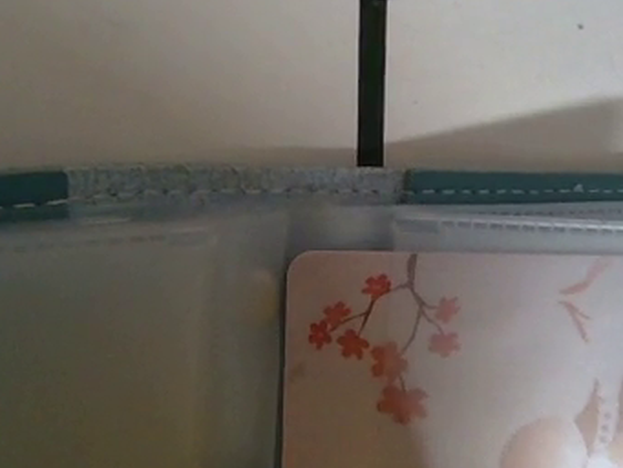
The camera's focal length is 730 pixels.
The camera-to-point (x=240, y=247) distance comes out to 9 cm.
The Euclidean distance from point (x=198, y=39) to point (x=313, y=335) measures 4 cm.
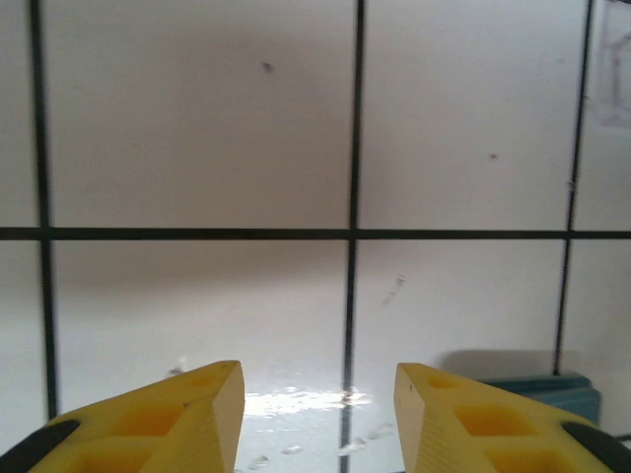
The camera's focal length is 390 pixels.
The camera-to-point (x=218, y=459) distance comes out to 7 cm.
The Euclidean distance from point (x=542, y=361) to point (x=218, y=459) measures 16 cm.
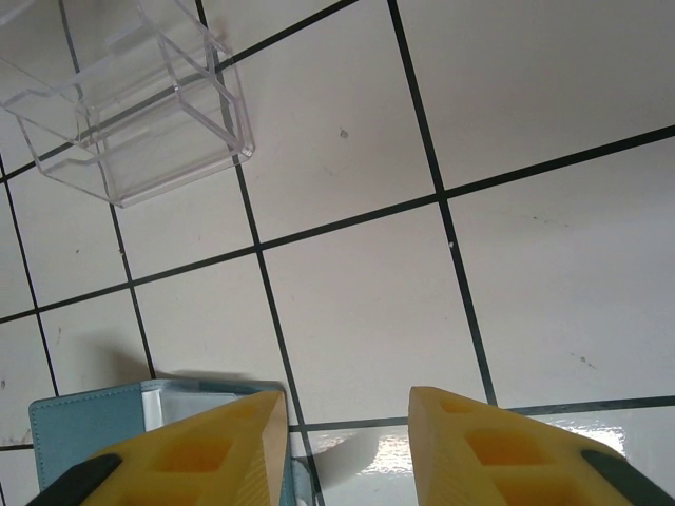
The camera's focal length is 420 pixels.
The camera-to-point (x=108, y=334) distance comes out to 28 cm.
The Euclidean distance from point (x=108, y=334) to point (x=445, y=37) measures 27 cm.
